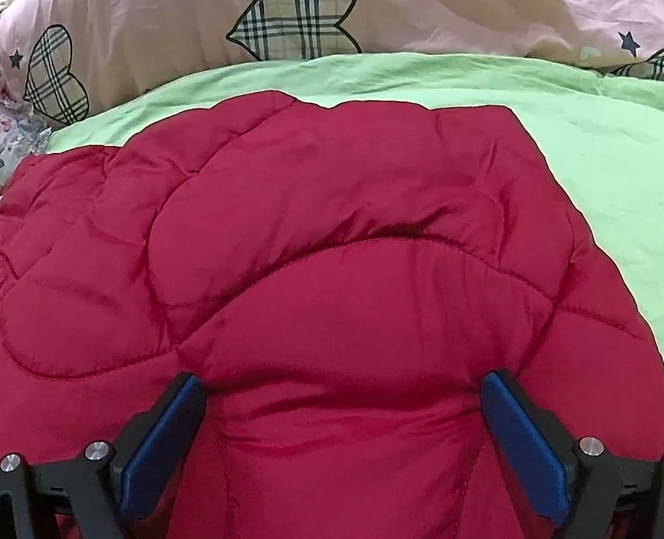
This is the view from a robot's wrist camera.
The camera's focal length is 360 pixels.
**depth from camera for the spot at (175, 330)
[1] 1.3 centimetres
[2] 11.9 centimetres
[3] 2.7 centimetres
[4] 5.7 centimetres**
[2] 11.9 centimetres

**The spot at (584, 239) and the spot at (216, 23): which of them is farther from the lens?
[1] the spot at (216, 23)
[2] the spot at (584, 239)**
[1] the spot at (216, 23)

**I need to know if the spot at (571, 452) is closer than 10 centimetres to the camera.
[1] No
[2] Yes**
[2] Yes

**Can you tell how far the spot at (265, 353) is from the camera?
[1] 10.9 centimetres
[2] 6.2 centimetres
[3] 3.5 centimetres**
[1] 10.9 centimetres

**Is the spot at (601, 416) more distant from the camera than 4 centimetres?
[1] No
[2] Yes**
[2] Yes

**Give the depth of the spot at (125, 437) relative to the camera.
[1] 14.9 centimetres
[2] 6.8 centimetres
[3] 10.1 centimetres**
[2] 6.8 centimetres

